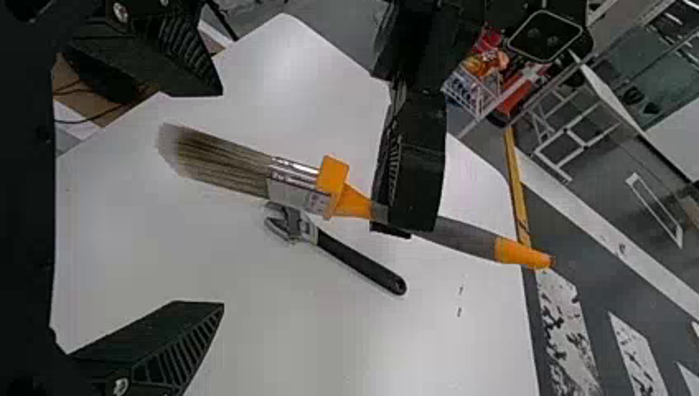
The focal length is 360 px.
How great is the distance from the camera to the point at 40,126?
8.0 cm

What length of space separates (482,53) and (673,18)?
241.13 inches

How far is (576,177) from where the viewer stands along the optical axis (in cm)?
372.3

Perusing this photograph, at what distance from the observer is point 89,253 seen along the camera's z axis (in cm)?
27.6

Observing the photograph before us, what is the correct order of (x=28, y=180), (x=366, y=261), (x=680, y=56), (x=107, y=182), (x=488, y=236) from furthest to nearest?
(x=680, y=56), (x=366, y=261), (x=107, y=182), (x=488, y=236), (x=28, y=180)

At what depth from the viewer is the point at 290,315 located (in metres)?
0.34

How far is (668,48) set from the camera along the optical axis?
18.061 feet

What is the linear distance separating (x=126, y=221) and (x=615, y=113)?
11.457ft

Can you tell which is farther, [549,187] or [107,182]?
[549,187]

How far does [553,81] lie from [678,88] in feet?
14.38

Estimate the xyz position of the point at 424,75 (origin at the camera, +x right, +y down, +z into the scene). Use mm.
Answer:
(43, -76, 223)

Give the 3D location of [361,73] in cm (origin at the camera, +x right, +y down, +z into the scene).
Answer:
(1.4, -24.6, 71.4)

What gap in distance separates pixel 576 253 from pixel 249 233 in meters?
2.88

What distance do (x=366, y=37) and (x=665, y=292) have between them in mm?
3446

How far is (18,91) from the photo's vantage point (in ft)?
0.25

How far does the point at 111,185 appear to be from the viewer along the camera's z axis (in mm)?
316

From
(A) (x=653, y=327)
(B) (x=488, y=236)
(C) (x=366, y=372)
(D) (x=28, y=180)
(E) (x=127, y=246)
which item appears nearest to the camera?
(D) (x=28, y=180)

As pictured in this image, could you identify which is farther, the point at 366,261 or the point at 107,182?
the point at 366,261

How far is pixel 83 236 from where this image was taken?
0.28m

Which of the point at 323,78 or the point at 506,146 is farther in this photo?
the point at 506,146

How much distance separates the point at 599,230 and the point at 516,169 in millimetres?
1050

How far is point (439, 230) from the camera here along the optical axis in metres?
0.21

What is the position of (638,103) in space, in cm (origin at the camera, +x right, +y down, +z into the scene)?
(485.0, -159.7, 606.9)
